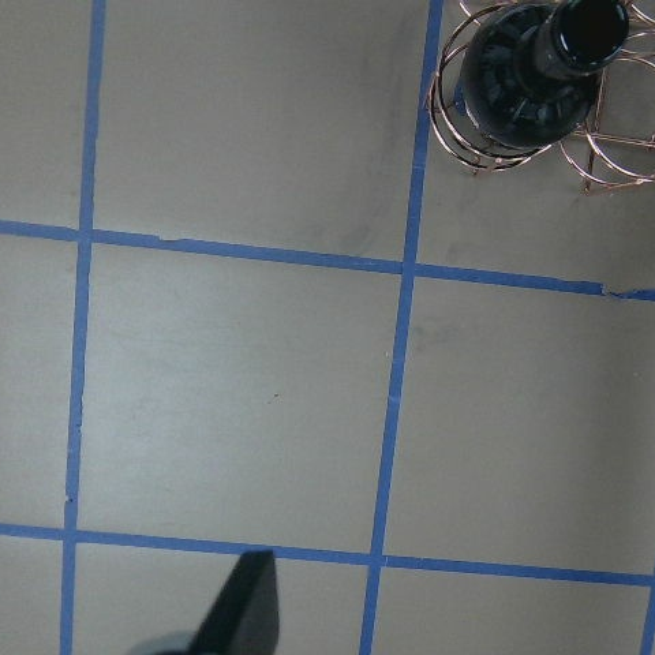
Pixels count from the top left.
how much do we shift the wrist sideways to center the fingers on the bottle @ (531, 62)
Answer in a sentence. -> The sideways correction needed to align the end effector with the bottle @ (531, 62) is 3.7 centimetres to the right.
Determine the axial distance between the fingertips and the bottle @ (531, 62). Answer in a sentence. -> In the pointing direction, the distance still to close between the jaws and the bottle @ (531, 62) is 12.6 centimetres.
